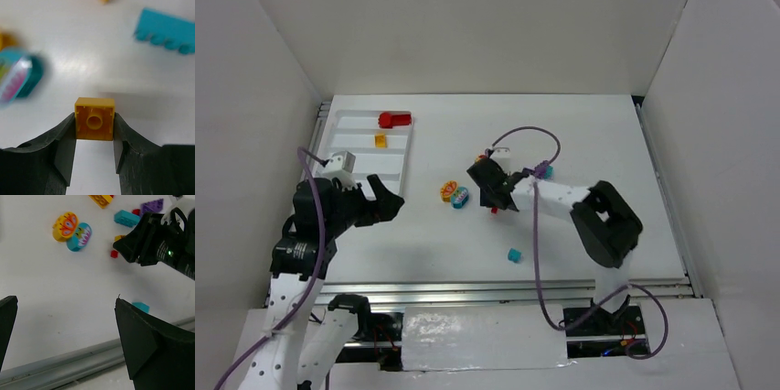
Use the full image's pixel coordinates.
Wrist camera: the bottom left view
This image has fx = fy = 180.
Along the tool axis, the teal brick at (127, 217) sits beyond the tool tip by 34 centimeters.
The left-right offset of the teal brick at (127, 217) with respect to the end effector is 14 centimeters right.
